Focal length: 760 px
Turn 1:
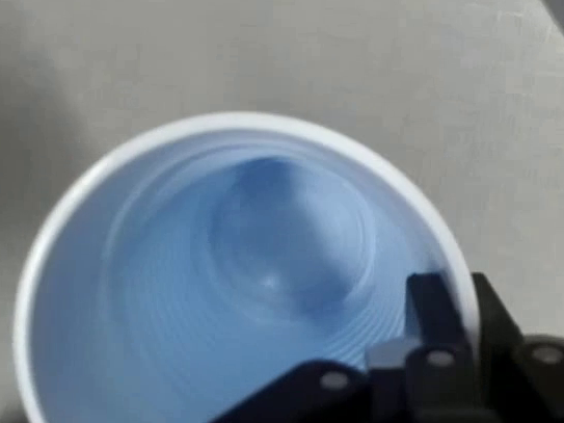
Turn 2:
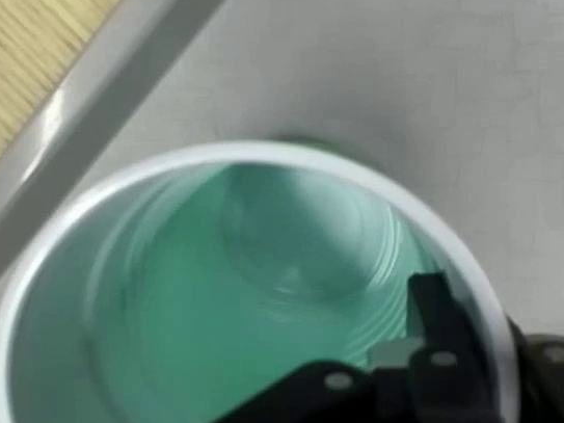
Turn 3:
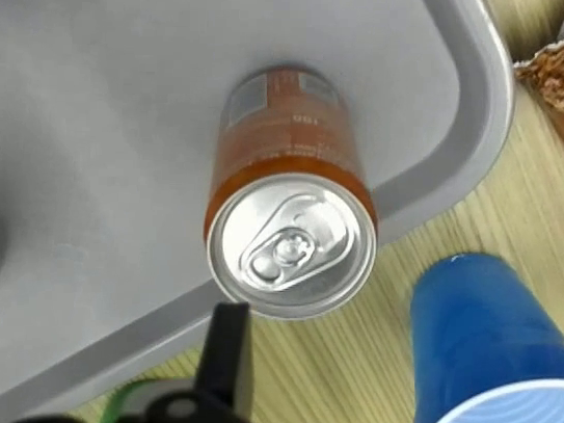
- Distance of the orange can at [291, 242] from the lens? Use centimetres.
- 23.9 centimeters.
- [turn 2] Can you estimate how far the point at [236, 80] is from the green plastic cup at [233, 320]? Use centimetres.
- 7.3 centimeters.
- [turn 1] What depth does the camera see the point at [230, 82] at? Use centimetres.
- 25.6 centimeters.
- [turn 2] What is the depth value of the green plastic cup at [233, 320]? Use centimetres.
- 22.7 centimeters.
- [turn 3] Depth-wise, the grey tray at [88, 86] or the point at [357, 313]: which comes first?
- The grey tray at [88, 86].
